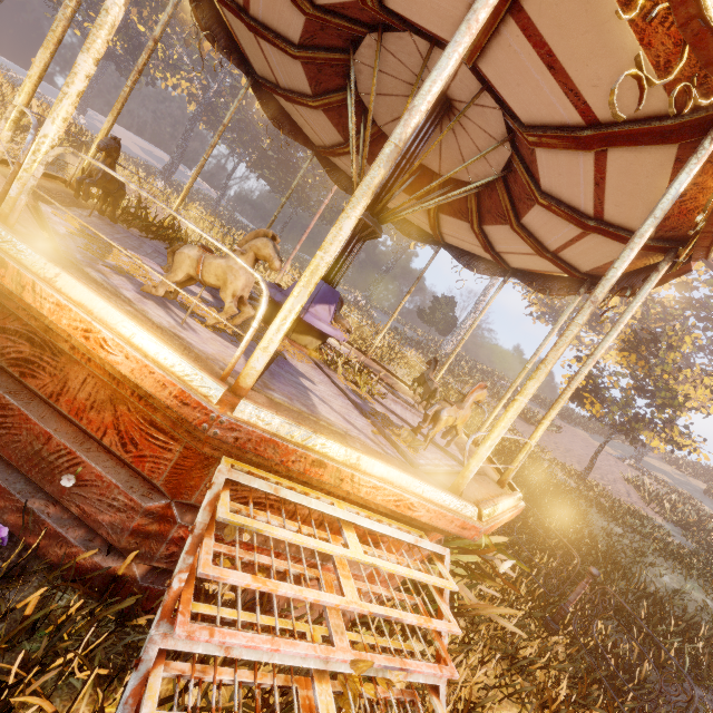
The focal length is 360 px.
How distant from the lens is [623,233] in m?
4.24

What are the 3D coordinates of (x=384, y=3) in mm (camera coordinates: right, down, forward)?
(275, -3408, 3445)

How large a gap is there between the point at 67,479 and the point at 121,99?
5.32m

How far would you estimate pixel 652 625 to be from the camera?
6.27 m

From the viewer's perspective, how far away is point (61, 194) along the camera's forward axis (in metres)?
4.49

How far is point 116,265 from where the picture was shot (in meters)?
3.40

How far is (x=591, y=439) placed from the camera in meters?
32.2

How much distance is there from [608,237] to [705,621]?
32.5 ft

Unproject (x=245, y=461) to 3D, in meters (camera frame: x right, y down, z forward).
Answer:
(-0.69, 0.66, 2.22)

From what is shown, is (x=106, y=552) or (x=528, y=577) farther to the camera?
(x=528, y=577)

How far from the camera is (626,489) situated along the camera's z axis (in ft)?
61.2

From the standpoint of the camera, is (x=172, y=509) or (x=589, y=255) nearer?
(x=172, y=509)

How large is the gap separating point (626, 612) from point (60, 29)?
448 inches

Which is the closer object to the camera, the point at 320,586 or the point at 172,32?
the point at 320,586

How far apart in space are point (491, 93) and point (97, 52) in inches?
156

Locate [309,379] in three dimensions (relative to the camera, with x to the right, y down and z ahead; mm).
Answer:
(-527, 254, 3971)

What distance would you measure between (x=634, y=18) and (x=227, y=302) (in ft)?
11.1

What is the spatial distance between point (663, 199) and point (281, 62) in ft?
18.6

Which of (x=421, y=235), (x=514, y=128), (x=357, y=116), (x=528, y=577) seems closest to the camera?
(x=514, y=128)

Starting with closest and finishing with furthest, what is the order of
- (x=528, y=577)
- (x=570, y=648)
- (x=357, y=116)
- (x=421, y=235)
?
(x=570, y=648) → (x=357, y=116) → (x=528, y=577) → (x=421, y=235)

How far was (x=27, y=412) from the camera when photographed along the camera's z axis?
244 centimetres

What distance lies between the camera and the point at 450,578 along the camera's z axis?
7.97ft

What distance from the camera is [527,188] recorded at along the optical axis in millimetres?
5004
